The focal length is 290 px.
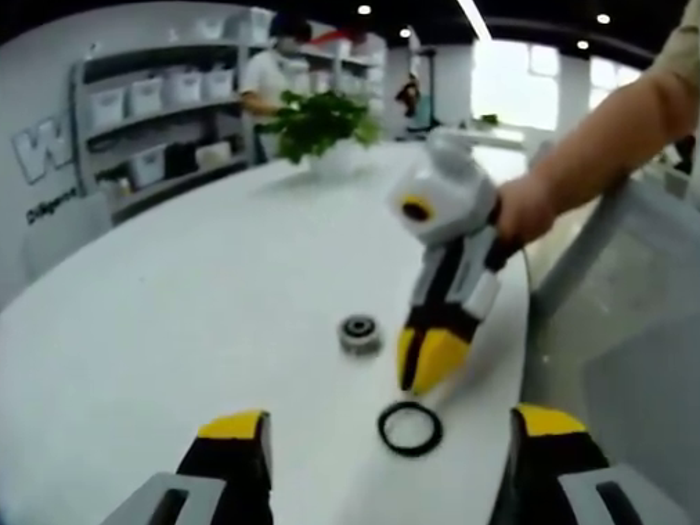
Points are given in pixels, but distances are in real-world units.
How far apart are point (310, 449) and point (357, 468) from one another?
3.9 cm

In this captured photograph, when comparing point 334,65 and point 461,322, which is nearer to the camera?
point 461,322

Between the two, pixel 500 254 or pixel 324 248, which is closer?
pixel 500 254

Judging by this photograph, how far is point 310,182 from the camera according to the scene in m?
0.91

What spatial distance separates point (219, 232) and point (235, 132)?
256.7 centimetres

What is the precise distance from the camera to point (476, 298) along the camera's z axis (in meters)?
0.19

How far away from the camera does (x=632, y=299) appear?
158mm

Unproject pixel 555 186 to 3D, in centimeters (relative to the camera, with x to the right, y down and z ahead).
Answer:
(19.7, -7.8, 23.0)

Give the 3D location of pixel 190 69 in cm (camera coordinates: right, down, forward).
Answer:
(-151.5, -175.1, 197.5)

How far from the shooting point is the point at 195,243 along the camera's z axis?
1.858 feet

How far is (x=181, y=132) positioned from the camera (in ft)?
7.22

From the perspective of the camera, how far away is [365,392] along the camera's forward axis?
23.1 centimetres

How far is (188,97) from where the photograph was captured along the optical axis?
5.687 feet

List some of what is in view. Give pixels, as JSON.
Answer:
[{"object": "ring", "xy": [411, 427]}]

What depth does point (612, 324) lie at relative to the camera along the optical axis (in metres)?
0.17

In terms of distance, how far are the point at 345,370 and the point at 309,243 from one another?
28.7 cm

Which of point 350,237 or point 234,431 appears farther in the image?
point 350,237

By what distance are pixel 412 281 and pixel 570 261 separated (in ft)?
0.66
